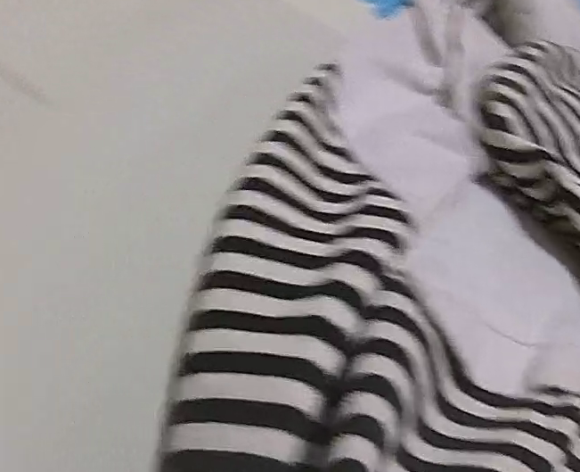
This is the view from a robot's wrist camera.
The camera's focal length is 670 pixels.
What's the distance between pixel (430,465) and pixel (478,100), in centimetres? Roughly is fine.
20 cm.

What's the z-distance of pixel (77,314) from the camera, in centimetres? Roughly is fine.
19 cm.

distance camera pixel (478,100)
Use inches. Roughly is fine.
13 in.

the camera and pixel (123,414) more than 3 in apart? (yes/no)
Yes.

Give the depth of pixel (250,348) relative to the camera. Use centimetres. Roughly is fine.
20 cm.

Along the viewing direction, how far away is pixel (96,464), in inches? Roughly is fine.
7 in.

